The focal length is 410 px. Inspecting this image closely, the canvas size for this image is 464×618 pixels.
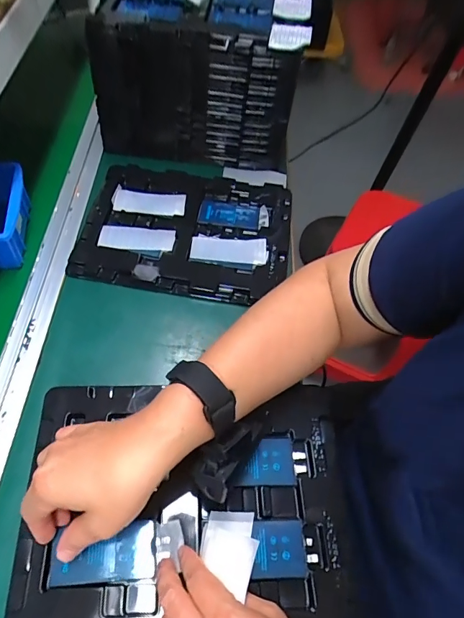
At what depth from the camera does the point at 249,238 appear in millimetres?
571

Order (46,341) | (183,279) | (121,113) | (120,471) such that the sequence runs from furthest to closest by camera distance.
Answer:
1. (121,113)
2. (183,279)
3. (46,341)
4. (120,471)

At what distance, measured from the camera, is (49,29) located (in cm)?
78.8

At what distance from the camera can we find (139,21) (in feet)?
1.76

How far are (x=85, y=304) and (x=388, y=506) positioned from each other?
1.235ft

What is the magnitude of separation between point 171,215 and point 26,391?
30.4 centimetres

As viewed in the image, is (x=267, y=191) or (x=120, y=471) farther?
(x=267, y=191)

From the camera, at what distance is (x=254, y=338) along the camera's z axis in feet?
1.08

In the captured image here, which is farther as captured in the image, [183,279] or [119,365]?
[183,279]

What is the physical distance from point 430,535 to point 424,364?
0.11 m

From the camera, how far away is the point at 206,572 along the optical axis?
27.9 centimetres

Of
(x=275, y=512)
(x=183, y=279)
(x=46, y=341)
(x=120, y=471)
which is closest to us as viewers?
(x=120, y=471)

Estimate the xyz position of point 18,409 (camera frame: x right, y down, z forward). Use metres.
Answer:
(-0.227, 0.108, 0.411)

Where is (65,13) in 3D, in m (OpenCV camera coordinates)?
(-0.308, -0.542, 0.775)

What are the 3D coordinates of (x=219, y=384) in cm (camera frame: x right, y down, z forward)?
(-1.0, 5.7, 30.1)

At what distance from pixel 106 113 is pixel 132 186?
4.09 inches

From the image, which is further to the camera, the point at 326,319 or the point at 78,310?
the point at 78,310

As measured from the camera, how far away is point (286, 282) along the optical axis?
0.37 metres

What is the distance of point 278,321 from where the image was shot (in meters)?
0.34

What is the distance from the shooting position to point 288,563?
326mm

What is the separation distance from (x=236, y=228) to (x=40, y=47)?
0.59 m

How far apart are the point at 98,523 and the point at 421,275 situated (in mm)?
281

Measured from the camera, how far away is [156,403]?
291 millimetres
